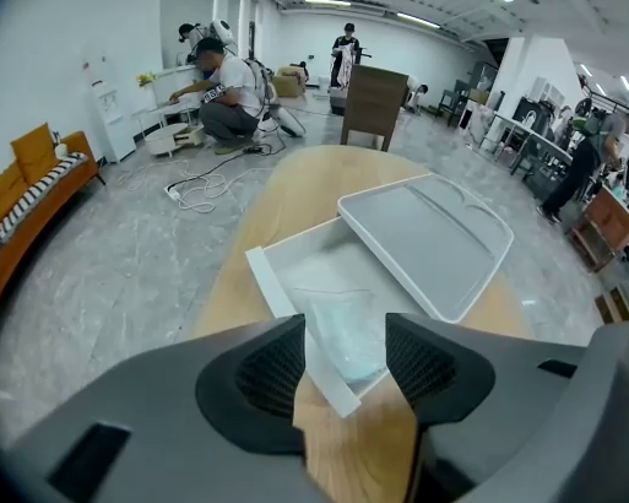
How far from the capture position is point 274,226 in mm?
325

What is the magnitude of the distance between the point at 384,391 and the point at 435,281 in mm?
134

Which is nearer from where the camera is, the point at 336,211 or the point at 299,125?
the point at 336,211

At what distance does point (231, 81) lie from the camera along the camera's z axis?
3.336ft

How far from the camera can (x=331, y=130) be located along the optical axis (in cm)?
195.1

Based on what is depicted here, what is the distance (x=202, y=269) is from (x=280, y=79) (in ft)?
14.544

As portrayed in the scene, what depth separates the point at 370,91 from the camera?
1.132m

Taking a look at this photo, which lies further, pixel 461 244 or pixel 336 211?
pixel 336 211

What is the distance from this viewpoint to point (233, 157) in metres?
1.403

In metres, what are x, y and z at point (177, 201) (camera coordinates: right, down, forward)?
(-0.890, -0.290, 1.047)

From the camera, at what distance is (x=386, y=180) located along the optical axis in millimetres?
436

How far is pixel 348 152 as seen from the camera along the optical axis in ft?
1.734

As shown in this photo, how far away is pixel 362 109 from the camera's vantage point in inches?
50.05

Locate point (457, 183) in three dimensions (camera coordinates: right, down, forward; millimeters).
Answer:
(1384, -639, 1391)

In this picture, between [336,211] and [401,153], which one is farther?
[401,153]

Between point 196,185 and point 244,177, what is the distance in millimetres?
343

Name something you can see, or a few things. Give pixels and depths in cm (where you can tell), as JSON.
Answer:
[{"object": "pale bandage box", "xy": [351, 326]}, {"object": "open white box", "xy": [272, 277], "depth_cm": 17.9}]

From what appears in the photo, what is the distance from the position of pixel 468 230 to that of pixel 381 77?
62.81 inches
